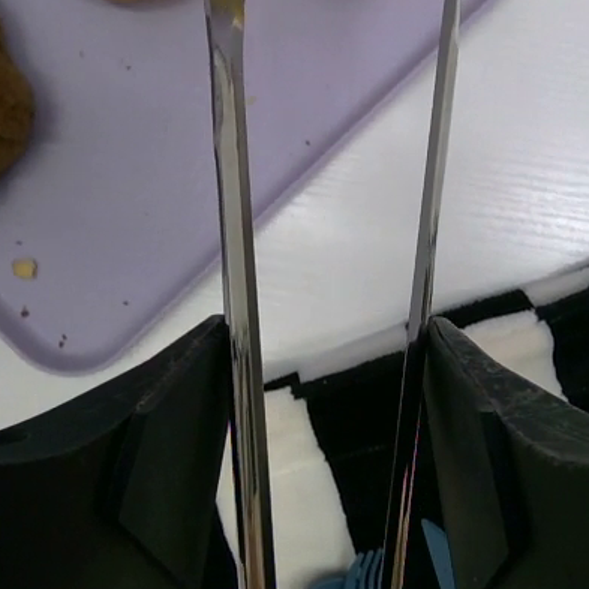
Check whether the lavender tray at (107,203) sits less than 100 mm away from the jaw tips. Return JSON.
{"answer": false}
